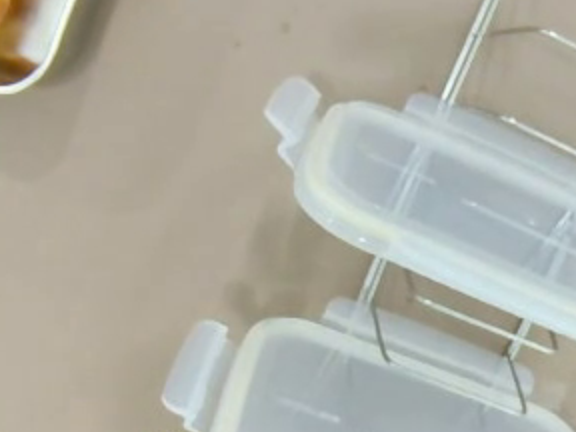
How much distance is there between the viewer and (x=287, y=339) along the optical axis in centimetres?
38.3

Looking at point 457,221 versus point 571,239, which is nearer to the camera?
point 457,221

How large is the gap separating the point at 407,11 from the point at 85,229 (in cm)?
21.0

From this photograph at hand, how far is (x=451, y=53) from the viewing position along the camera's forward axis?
36.7cm

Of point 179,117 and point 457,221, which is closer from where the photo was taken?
point 457,221

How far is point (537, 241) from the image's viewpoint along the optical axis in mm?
273

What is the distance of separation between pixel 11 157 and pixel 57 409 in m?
0.148

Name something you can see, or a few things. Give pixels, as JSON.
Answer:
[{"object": "clear lids", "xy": [493, 219]}]

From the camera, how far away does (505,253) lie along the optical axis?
25.3 centimetres

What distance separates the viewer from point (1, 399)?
0.420 m

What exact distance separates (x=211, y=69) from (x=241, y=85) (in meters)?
0.018

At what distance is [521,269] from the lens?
9.69 inches

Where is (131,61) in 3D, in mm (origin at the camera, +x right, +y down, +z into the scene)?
(-86, -83, 383)

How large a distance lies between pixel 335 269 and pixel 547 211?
0.122 meters

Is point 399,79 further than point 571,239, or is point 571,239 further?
point 399,79

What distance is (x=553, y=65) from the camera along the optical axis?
364 mm

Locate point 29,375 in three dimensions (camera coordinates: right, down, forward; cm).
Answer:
(-15.9, 9.1, 41.5)

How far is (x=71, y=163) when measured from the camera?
395 millimetres
